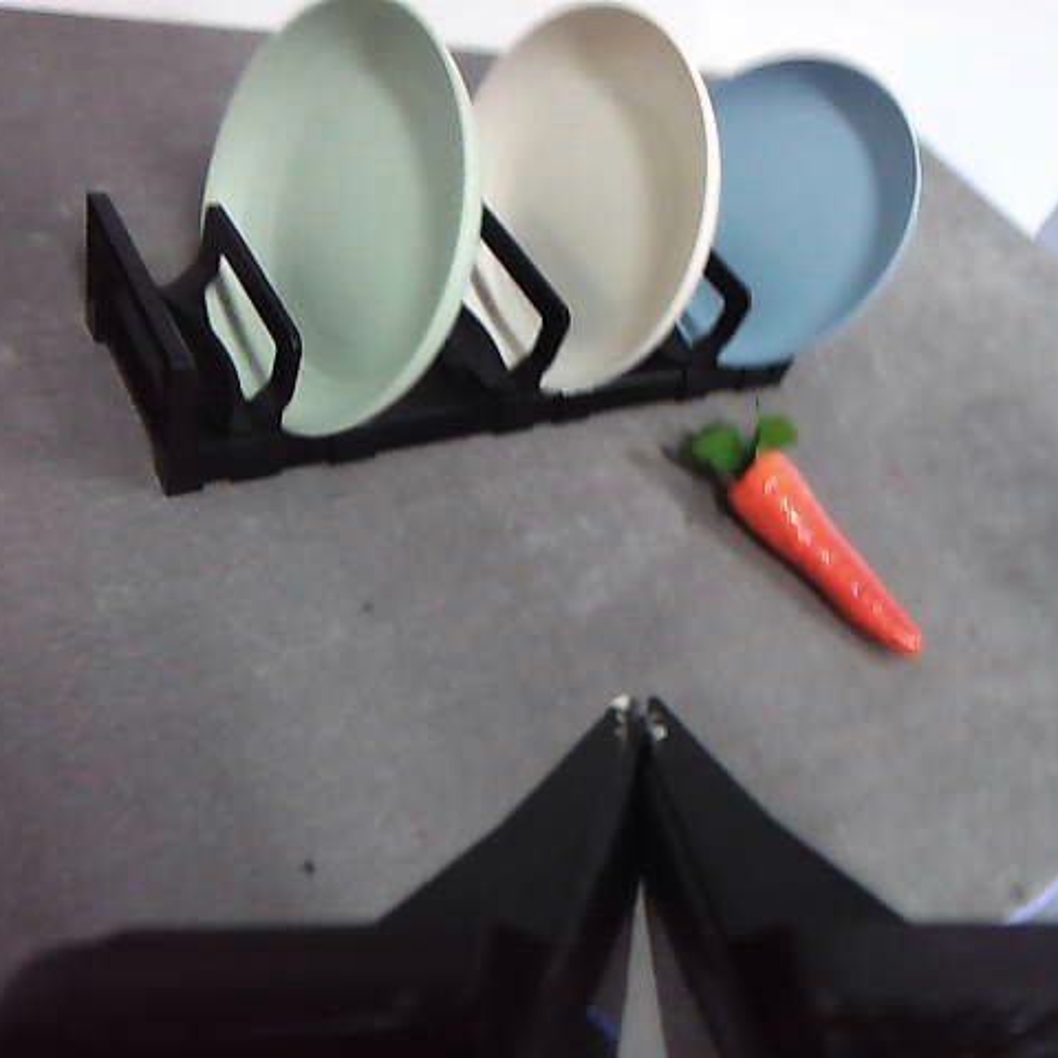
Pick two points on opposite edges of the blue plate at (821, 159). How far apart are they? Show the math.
Physical size ≈ 17.1 cm
Edges: (814, 59), (822, 335)
Apparent size = √((822 − 814)² + (335 − 59)²) = 276 px
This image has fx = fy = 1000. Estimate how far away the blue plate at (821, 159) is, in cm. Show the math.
Depth = focal length × physical size / apparent size = 1000 × 17.1 / 276 = 62.0 cm
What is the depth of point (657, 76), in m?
0.490
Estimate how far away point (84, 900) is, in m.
0.342
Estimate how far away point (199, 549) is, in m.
0.452
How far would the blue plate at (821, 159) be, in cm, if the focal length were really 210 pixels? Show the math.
Depth = focal length × physical size / apparent size = 210 × 17.1 / 276 = 13.0 cm
